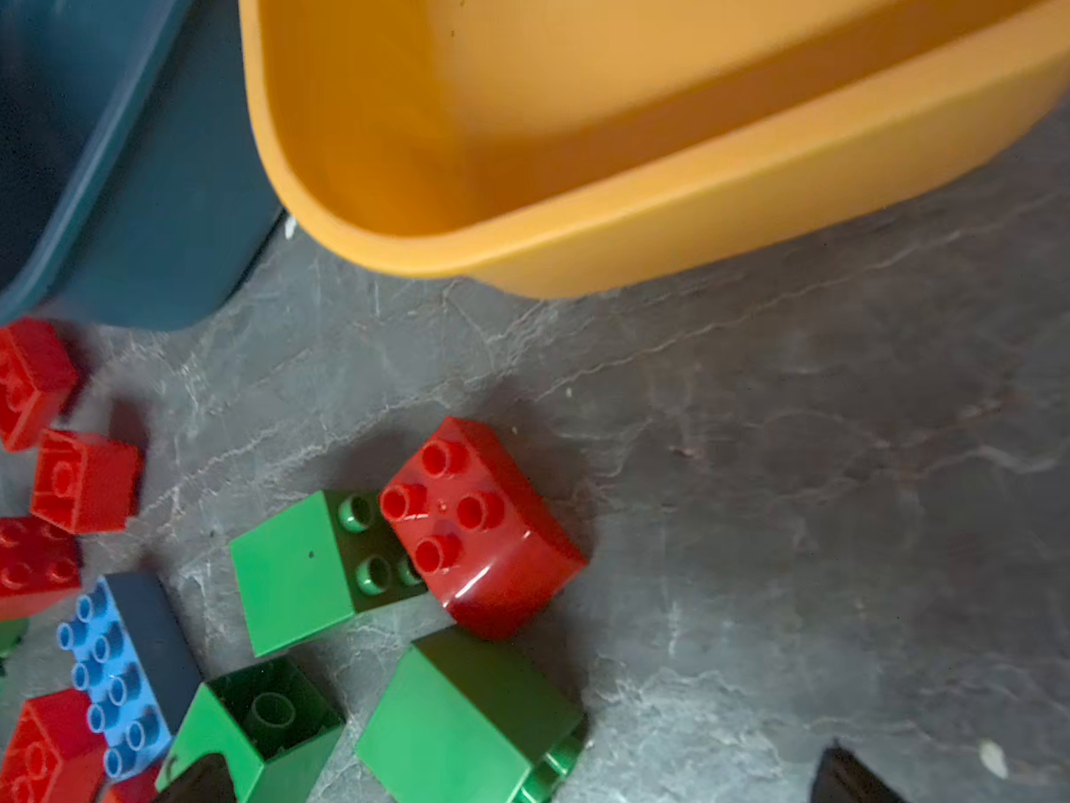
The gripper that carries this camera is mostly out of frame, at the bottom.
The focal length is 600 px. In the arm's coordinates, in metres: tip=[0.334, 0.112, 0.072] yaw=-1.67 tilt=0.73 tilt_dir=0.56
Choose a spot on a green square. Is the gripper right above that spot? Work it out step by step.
Green square: pixel (261, 719)
Where the gripper would land: (625, 687)
Offset right in the picture: about -0.113 m
Offset up in the picture: about -0.020 m
Picture right, in the arm's axes = (cos(yaw), sin(yaw)) = (cos(-1.67), sin(-1.67)) = (-0.099, -0.995)
Picture up, in the arm's axes = (-sin(yaw), cos(yaw)) = (0.995, -0.099)
Move = offset right * picture right + offset up * picture up = -0.113 * (-0.099, -0.995) + (-0.020) * (0.995, -0.099) = (-0.009, 0.114) m
Goal = tip + move = (0.334, 0.112) + (-0.009, 0.114) = (0.325, 0.226) m
Length of the move = sqrt((-0.009)^2 + 0.114^2) = 0.114 m
Lined up (within 0.02 m)? 0.114 >= 0.02, so no
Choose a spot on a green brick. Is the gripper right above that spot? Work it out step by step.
Green brick: pixel (473, 734)
Where the gripper would land: (625, 687)
Offset right in the picture: about -0.026 m
Offset up in the picture: about -0.007 m
Picture right, in the arm's axes = (cos(yaw), sin(yaw)) = (cos(-1.67), sin(-1.67)) = (-0.099, -0.995)
Picture up, in the arm's axes = (-sin(yaw), cos(yaw)) = (0.995, -0.099)
Move = offset right * picture right + offset up * picture up = -0.026 * (-0.099, -0.995) + (-0.007) * (0.995, -0.099) = (-0.004, 0.027) m
Goal = tip + move = (0.334, 0.112) + (-0.004, 0.027) = (0.330, 0.139) m
Length of the move = sqrt((-0.004)^2 + 0.027^2) = 0.027 m
Lined up (within 0.02 m)? 0.027 >= 0.02, so no
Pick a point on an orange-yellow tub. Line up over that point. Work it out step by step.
Orange-yellow tub: pixel (544, 116)
Where the gripper would land: (625, 687)
Offset right in the picture: about -0.016 m
Offset up in the picture: about 0.139 m
Picture right, in the arm's axes = (cos(yaw), sin(yaw)) = (cos(-1.67), sin(-1.67)) = (-0.099, -0.995)
Picture up, in the arm's axes = (-sin(yaw), cos(yaw)) = (0.995, -0.099)
Move = offset right * picture right + offset up * picture up = -0.016 * (-0.099, -0.995) + 0.139 * (0.995, -0.099) = (0.140, 0.002) m
Goal = tip + move = (0.334, 0.112) + (0.140, 0.002) = (0.474, 0.114) m
Length of the move = sqrt(0.140^2 + 0.002^2) = 0.140 m
Lined up before the move (within 0.02 m)? 0.140 >= 0.02, so no
